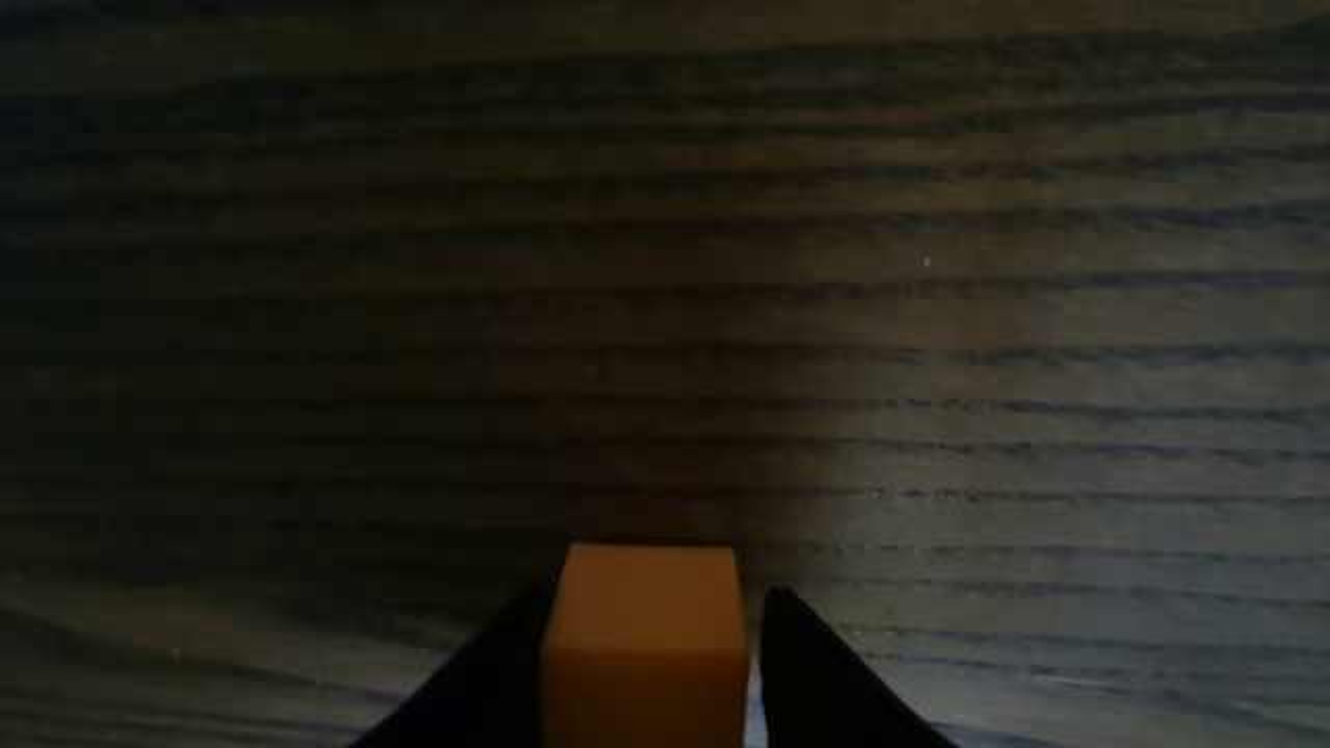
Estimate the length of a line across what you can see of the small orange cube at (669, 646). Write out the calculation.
True size ≈ 2.5 cm
Opposite edges: (543, 646), (747, 646)
Size in pixels = 747 − 543 = 204 px
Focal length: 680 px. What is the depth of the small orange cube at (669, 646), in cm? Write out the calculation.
Depth = focal length × true size ÷ size in pixels = 680 × 2.5 ÷ 204 = 8.3 cm
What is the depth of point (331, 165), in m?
0.092
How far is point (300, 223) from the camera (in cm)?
9.4
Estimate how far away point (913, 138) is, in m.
0.089
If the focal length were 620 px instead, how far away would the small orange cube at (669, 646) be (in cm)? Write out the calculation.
Depth = focal length × true size ÷ size in pixels = 620 × 2.5 ÷ 204 = 7.6 cm
